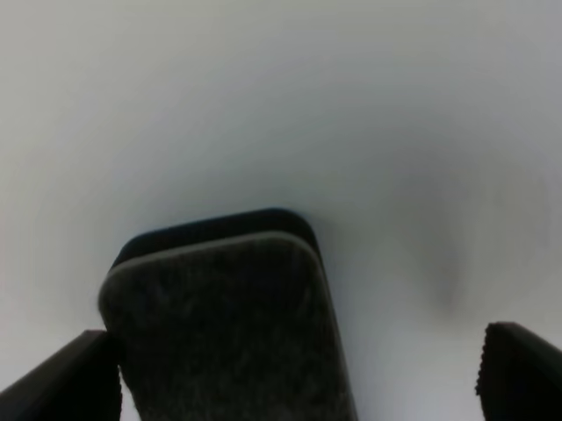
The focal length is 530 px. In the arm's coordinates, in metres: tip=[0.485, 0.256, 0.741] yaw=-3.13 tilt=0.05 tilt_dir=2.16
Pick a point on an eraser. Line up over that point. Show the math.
Eraser: pixel (220, 325)
Spot straight below the gripper: (300, 343)
Error right in the picture: about -0.018 m
Error up in the picture: about 0.004 m
Picture right, in the arm's axes = (cos(yaw), sin(yaw)) = (cos(-3.13), sin(-3.13)) = (-1.000, -0.012)
Picture up, in the arm's axes = (-sin(yaw), cos(yaw)) = (0.012, -1.000)
Move = error right * picture right + error up * picture up = -0.018 * (-1.000, -0.012) + 0.004 * (0.012, -1.000) = (0.018, -0.004) m
New position = tip + move = (0.485, 0.256) + (0.018, -0.004) = (0.503, 0.252) m
Distance to move = sqrt(0.018^2 + (-0.004)^2) = 0.018 m
Already lined up (within 0.02 m)? 0.018 < 0.02, so yes
